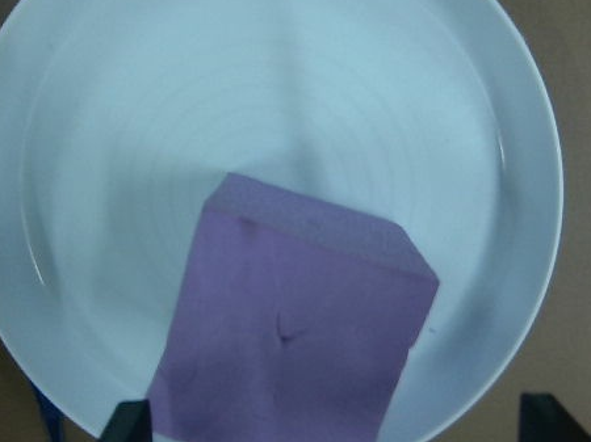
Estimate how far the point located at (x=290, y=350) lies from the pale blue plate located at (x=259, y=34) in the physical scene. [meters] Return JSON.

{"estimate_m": 0.105}

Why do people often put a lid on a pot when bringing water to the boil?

The lid keeps heat in, so the water boils sooner.

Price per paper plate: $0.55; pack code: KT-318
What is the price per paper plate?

$0.55

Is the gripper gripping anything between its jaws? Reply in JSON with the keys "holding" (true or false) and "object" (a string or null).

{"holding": false, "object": null}

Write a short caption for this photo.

Flat purple piece on a plate

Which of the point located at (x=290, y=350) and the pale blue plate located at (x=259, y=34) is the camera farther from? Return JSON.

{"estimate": "pale blue plate"}

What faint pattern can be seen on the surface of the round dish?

It has faint concentric rings on it.

